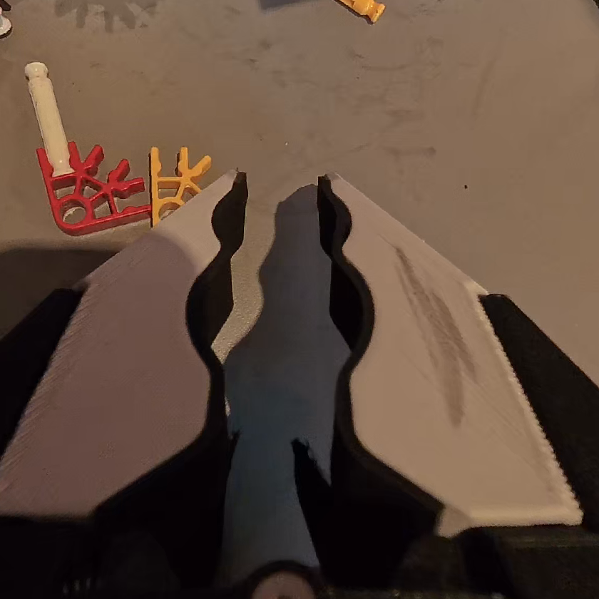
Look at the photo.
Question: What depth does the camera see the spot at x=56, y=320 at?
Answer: 3.5 in

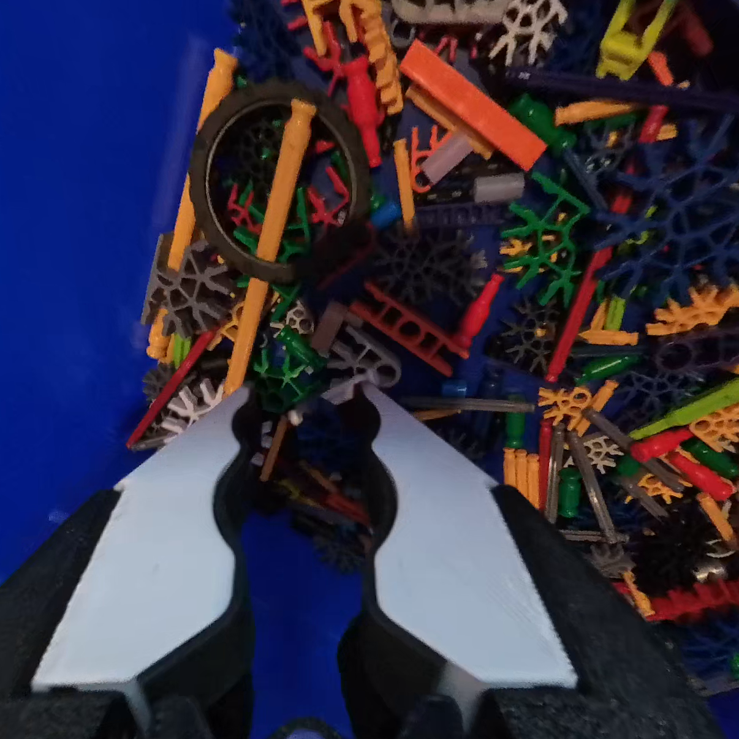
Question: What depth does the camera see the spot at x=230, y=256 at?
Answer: 5.0 in

